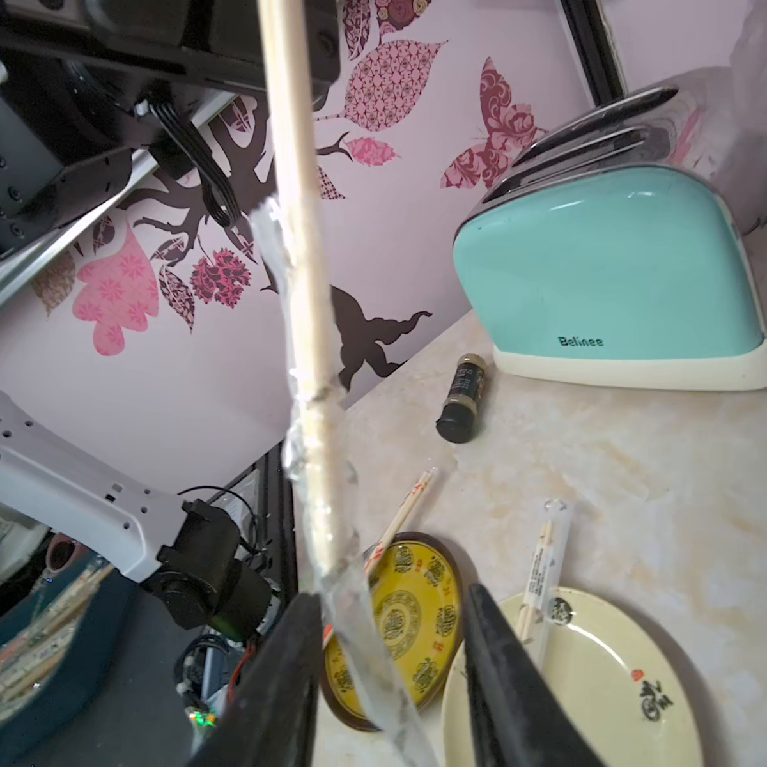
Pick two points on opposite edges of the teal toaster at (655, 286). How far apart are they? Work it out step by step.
True span ≈ 25.4 cm
Edge pixels: (583, 116), (699, 389)
Span in pixels = √((699 − 583)² + (389 − 116)²) = 297 px
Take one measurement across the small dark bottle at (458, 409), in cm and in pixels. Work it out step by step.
True span ≈ 11.2 cm
Edge pixels: (451, 442), (471, 354)
Span in pixels = √((471 − 451)² + (442 − 354)²) = 90 px
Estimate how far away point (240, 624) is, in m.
0.439
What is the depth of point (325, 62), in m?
0.142
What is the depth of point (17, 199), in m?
0.202
